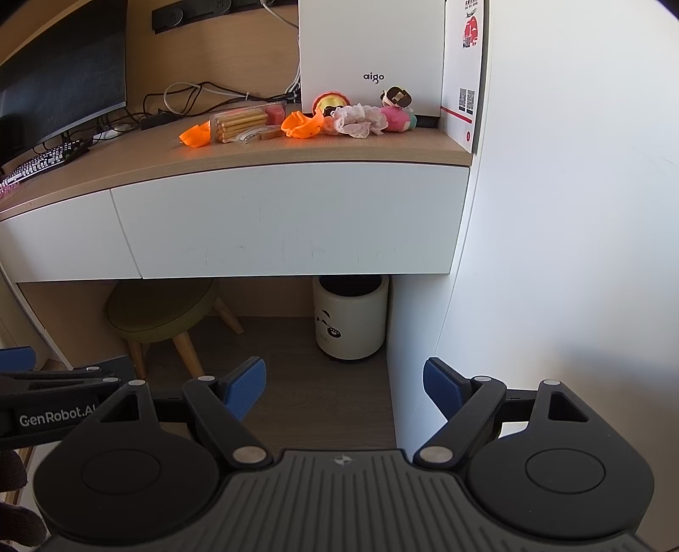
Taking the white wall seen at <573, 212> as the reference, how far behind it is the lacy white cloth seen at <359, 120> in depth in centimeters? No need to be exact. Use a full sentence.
Taking the white wall seen at <573, 212> as the reference, the lacy white cloth seen at <359, 120> is farther away by 21 cm.
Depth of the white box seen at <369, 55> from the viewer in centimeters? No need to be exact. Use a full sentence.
Along the camera's viewing axis, the white box seen at <369, 55> is 52 cm out.
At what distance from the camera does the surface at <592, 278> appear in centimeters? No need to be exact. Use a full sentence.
The z-distance from the camera to the surface at <592, 278> is 17 cm.
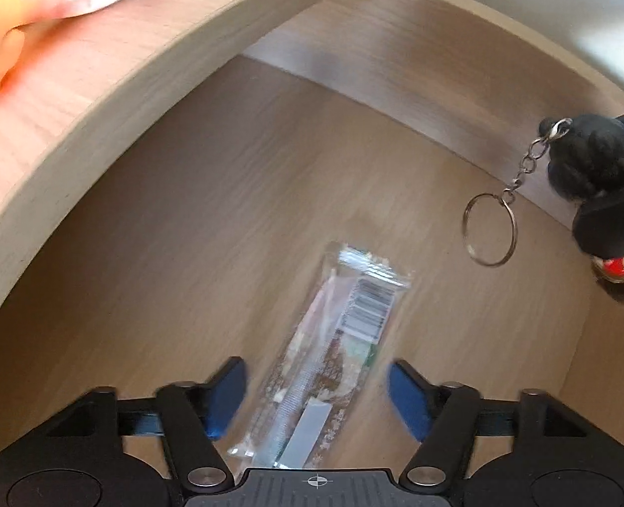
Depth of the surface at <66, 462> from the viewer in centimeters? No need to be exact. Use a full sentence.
Along the camera's viewing axis, the surface at <66, 462> is 5 cm out.
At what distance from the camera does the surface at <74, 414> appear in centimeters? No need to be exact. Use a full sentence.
The z-distance from the camera to the surface at <74, 414> is 7 cm.
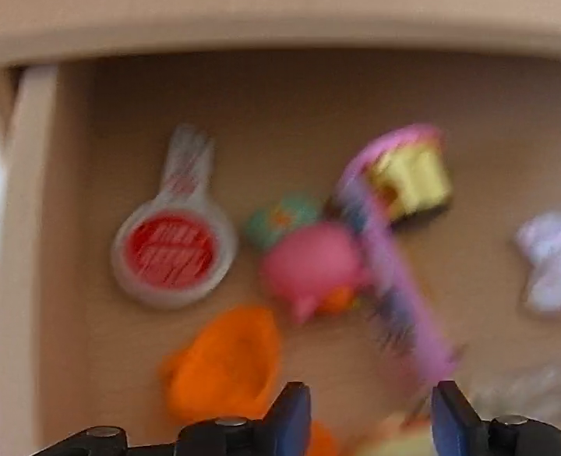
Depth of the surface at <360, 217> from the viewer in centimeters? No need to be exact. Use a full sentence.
Along the camera's viewing axis, the surface at <360, 217> is 31 cm out.
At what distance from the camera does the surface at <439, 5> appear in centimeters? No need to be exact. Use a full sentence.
The z-distance from the camera to the surface at <439, 5> is 27 cm.
